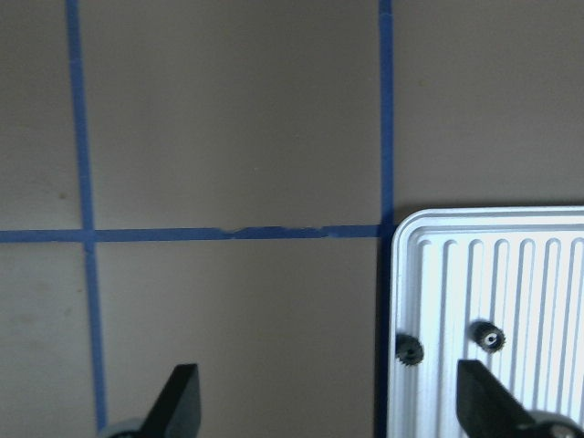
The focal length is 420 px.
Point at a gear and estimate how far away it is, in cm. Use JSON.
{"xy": [408, 347], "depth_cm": 33.5}
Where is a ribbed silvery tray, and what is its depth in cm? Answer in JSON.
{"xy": [505, 266], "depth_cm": 33.9}
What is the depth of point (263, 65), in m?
0.32
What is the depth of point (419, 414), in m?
0.36
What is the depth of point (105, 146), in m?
0.34
